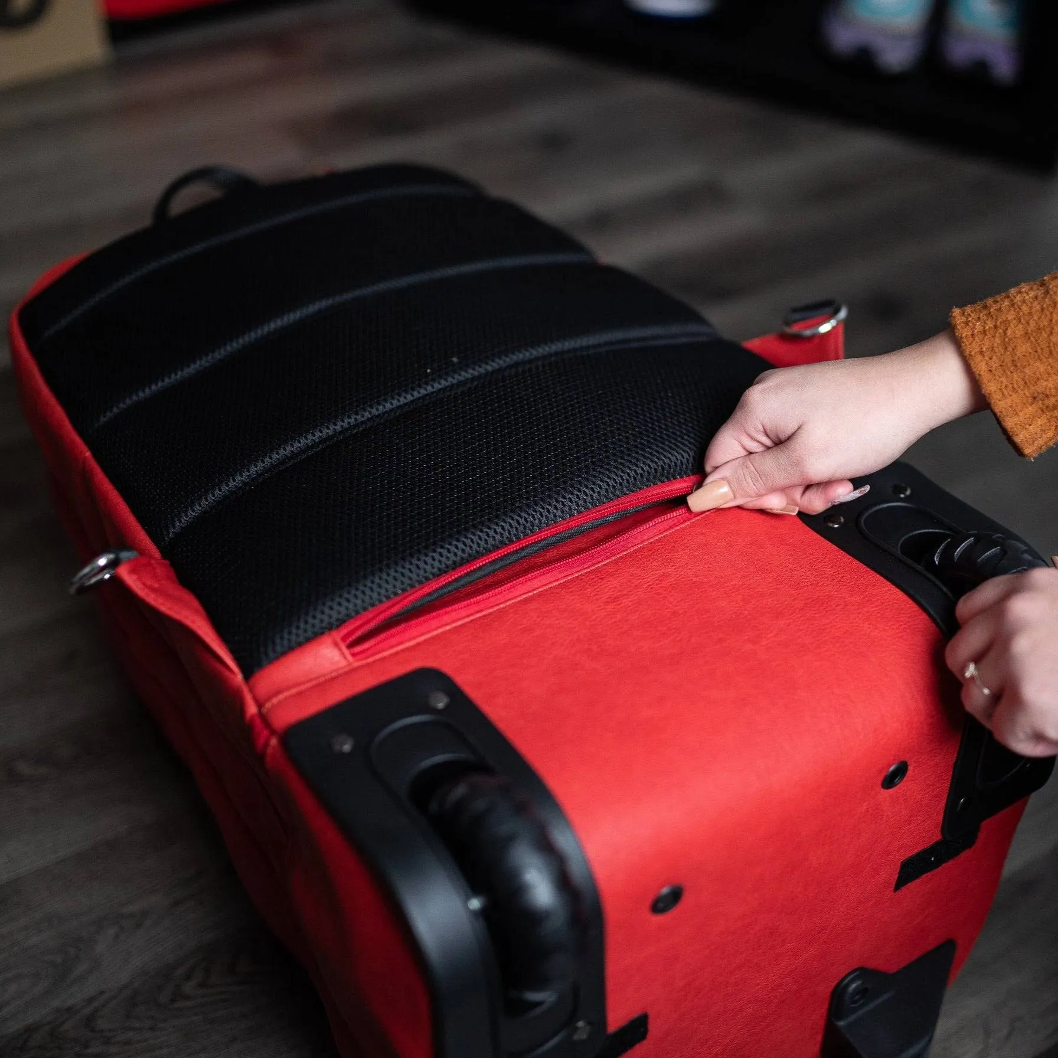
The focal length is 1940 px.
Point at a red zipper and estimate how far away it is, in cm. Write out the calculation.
Pixel: (541, 577)
Edge pixels: (344, 643), (696, 478)
Size in the image = √((696 − 344)² + (643 − 478)²) = 389 px
True size ≈ 15.6 cm
Depth = focal length × true size ÷ size in the image = 1940 × 15.6 ÷ 389 = 77.8 cm
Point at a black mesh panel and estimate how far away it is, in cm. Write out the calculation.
Pixel: (365, 388)
Edge pixels: (64, 404), (762, 367)
Size in the image = √((762 − 64)² + (404 − 367)²) = 699 px
True size ≈ 31.6 cm
Depth = focal length × true size ÷ size in the image = 1940 × 31.6 ÷ 699 = 87.7 cm
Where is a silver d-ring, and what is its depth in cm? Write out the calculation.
Pixel: (100, 569)
Edge pixels: (70, 588), (137, 551)
Size in the image = √((137 − 70)² + (588 − 551)²) = 77 px
True size ≈ 3.1 cm
Depth = focal length × true size ÷ size in the image = 1940 × 3.1 ÷ 77 = 78.1 cm
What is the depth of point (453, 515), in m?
0.800
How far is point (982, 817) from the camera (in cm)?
80.6
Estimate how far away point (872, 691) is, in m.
0.747
